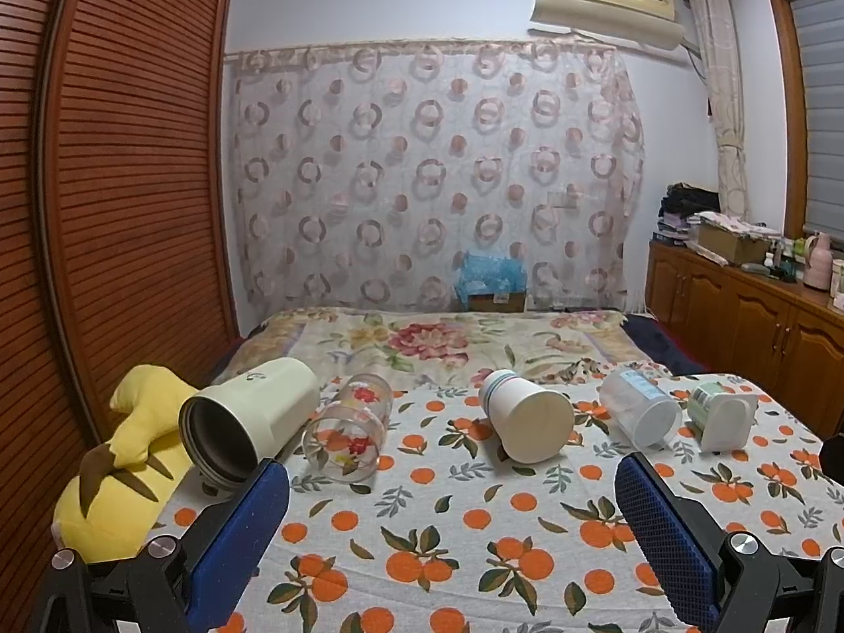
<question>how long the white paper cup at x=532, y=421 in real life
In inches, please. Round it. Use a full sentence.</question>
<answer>The maximum extent of the white paper cup at x=532, y=421 is roughly 4 inches.</answer>
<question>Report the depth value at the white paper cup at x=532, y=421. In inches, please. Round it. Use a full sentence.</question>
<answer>In camera coordinates, the white paper cup at x=532, y=421 has a depth of 13 inches.</answer>
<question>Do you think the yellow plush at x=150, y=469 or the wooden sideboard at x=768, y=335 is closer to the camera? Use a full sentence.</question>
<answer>Looking at the yellow plush at x=150, y=469 and the wooden sideboard at x=768, y=335, the camera sits closer to the yellow plush.</answer>
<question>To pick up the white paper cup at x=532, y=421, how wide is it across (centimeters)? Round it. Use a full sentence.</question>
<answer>The width of the white paper cup at x=532, y=421 is 6 centimeters.</answer>
